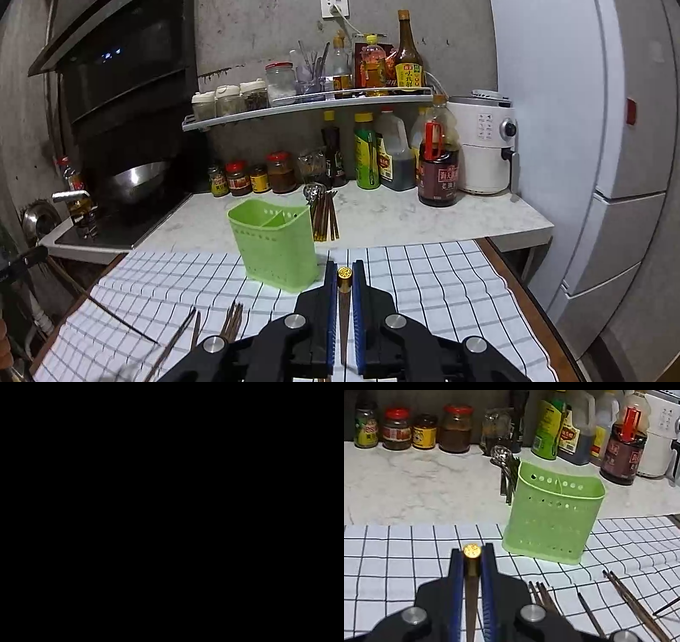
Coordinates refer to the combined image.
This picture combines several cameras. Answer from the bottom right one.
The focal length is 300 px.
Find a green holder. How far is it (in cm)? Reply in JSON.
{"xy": [555, 517], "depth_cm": 45.0}
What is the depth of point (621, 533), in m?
0.576
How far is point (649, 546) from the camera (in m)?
0.538
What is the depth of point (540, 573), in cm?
45.2
